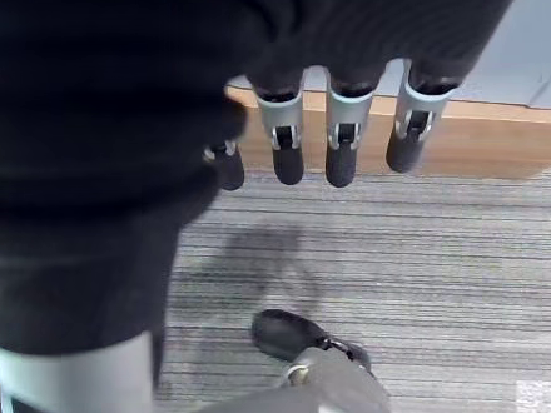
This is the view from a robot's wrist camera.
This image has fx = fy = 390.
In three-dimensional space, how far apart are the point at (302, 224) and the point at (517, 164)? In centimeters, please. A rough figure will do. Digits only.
31
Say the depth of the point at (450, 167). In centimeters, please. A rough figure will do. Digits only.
58
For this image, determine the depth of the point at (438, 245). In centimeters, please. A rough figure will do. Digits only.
58
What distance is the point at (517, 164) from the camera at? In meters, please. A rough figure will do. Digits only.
0.55
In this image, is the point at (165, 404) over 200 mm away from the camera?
Yep
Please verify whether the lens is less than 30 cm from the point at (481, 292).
Nope
